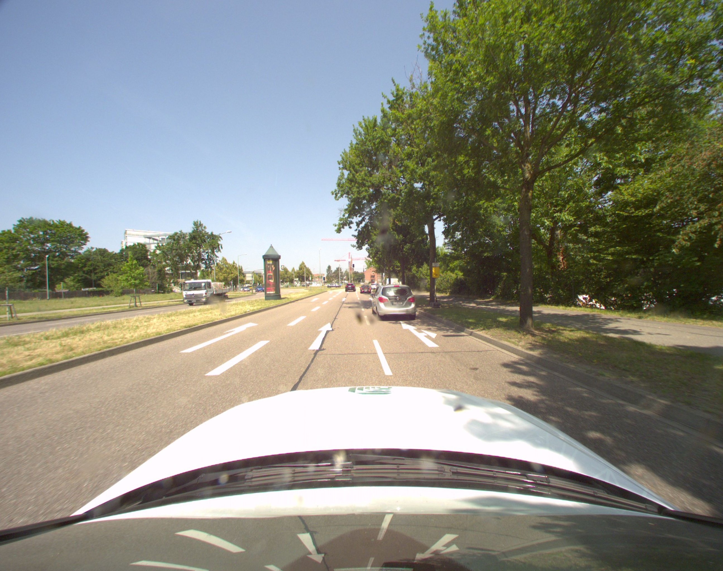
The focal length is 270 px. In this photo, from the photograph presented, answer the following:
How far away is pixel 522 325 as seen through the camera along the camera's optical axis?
7.84 m

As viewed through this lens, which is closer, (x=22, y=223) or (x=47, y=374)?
(x=47, y=374)

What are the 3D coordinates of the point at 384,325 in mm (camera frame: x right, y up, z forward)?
(696, -1568, 10291)

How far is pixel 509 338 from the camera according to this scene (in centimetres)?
684

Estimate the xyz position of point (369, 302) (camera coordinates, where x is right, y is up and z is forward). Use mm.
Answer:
(222, -1618, 24109)

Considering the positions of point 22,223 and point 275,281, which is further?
point 22,223

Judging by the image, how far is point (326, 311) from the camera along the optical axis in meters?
16.1

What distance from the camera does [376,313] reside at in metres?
14.0

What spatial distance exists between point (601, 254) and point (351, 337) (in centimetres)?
1179

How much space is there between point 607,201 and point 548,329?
348 inches

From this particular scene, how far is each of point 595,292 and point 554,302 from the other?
2304 mm

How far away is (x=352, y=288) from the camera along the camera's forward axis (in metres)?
52.0

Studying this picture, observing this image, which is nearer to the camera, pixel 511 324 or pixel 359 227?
pixel 511 324

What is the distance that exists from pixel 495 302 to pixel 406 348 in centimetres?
1348

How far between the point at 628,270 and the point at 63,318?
105ft

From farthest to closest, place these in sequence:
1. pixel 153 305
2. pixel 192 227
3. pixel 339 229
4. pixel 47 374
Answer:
pixel 192 227, pixel 153 305, pixel 339 229, pixel 47 374

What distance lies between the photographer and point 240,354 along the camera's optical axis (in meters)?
6.12

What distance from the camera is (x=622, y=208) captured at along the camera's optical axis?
41.9 ft

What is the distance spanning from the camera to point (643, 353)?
5.26 meters

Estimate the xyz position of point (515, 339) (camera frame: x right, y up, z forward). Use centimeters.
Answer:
(363, -134, 658)

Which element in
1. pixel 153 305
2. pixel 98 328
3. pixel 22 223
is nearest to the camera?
pixel 98 328

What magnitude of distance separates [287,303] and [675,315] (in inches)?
843

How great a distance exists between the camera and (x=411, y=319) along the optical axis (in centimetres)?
1192
